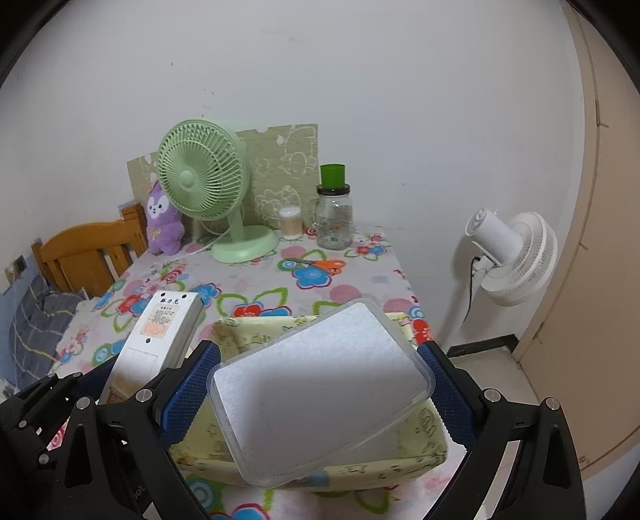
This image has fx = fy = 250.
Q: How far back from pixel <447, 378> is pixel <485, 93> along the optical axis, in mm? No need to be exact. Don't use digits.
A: three hundred sixty-two millimetres
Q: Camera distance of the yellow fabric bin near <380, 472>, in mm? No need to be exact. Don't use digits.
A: one hundred fifteen millimetres
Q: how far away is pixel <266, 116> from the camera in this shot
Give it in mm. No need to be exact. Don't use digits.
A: five hundred seventeen millimetres
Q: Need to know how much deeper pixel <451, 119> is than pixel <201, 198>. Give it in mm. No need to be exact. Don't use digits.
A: eighty-seven millimetres
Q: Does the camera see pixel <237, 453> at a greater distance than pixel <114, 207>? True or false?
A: false
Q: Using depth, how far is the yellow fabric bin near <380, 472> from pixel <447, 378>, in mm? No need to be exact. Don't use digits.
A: ninety-four millimetres
